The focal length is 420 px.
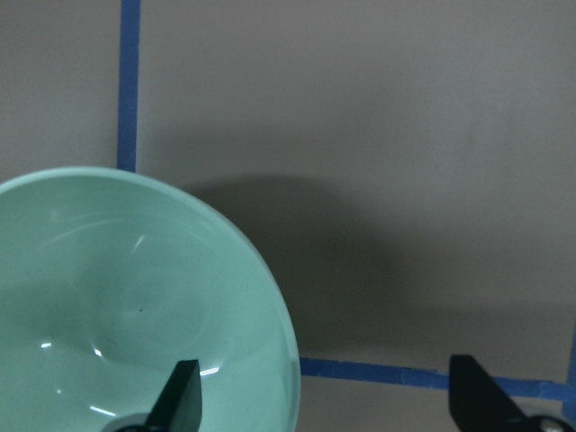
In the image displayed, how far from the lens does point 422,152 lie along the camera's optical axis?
0.201 m

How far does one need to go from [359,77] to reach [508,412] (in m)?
0.150

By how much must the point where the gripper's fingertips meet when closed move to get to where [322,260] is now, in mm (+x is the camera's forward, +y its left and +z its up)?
(51, -4, 36)

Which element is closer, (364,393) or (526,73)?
(526,73)

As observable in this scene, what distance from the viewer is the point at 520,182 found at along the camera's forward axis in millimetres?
200

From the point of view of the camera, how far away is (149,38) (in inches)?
8.00

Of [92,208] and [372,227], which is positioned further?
[372,227]

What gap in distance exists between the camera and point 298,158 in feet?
0.675

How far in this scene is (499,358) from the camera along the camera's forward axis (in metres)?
0.210

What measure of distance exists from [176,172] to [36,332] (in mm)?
100

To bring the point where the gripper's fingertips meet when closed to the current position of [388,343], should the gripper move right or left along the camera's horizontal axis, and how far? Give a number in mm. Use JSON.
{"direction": "right", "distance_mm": 38}

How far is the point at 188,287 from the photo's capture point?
0.204 m

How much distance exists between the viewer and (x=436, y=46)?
0.638ft

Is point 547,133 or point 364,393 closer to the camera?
point 547,133

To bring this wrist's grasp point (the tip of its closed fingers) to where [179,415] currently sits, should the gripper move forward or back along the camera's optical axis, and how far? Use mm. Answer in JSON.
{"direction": "back", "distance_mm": 41}

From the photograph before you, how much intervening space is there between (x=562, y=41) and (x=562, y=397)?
6.83 inches

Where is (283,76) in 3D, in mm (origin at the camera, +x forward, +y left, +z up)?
(201, 4, 68)

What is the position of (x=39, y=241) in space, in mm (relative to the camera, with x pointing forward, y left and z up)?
(181, 109, -10)

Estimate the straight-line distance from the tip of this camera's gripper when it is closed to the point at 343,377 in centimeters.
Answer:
6.5

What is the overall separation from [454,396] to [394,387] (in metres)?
0.078

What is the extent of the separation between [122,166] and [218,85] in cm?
6.4

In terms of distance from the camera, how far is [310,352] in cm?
21.8

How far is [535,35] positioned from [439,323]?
14.4 cm

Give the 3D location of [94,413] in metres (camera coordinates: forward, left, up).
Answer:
(0.204, 0.096, -0.096)

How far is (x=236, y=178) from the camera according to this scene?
0.686 feet
